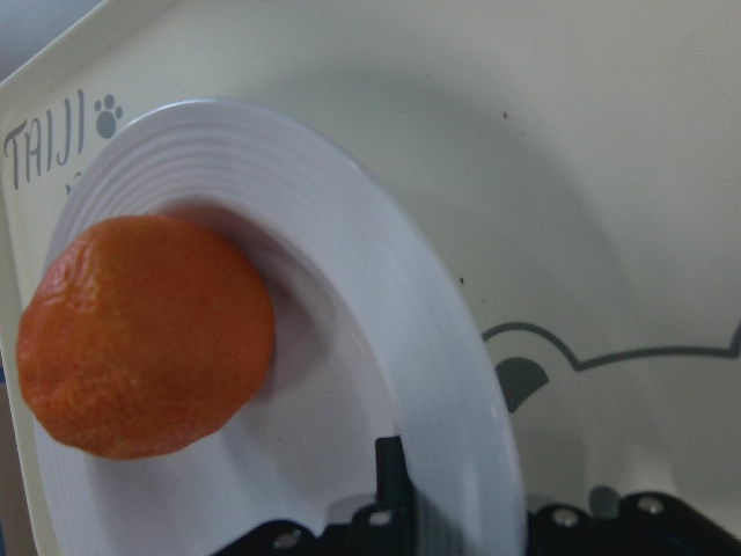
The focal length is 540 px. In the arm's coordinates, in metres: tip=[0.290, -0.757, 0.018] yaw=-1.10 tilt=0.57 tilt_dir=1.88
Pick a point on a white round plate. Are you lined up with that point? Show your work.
White round plate: at (382, 353)
Where the gripper would land: (430, 463)
Offset right in the image ≈ 0.010 m, ignoring height (the point only appears left of the landing spot because of the viewpoint)
Offset up in the image ≈ 0.042 m
Image right, in the arm's axes = (cos(yaw), sin(yaw)) = (cos(-1.10), sin(-1.10)) = (0.454, -0.891)
Image up, in the arm's axes = (-sin(yaw), cos(yaw)) = (0.891, 0.454)
Move = offset right × image right + offset up × image up = 0.010 × (0.454, -0.891) + 0.042 × (0.891, 0.454) = (0.042, 0.010) m
Target = tip + move = (0.290, -0.757) + (0.042, 0.010) = (0.332, -0.747) m
Distance to move = √(0.042² + 0.010²) = 0.043 m
Lined up (within 0.02 m)? 0.043 ≥ 0.02, so no
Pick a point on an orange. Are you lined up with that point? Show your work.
Orange: at (147, 330)
Where the gripper would land: (430, 463)
Offset right in the image ≈ -0.050 m
Offset up in the image ≈ 0.047 m
Image right, in the arm's axes = (cos(yaw), sin(yaw)) = (cos(-1.10), sin(-1.10)) = (0.454, -0.891)
Image up, in the arm's axes = (-sin(yaw), cos(yaw)) = (0.891, 0.454)
Move = offset right × image right + offset up × image up = -0.050 × (0.454, -0.891) + 0.047 × (0.891, 0.454) = (0.019, 0.066) m
Target = tip + move = (0.290, -0.757) + (0.019, 0.066) = (0.309, -0.691) m
Distance to move = √(0.019² + 0.066²) = 0.069 m
Lined up (within 0.02 m)? 0.069 ≥ 0.02, so no
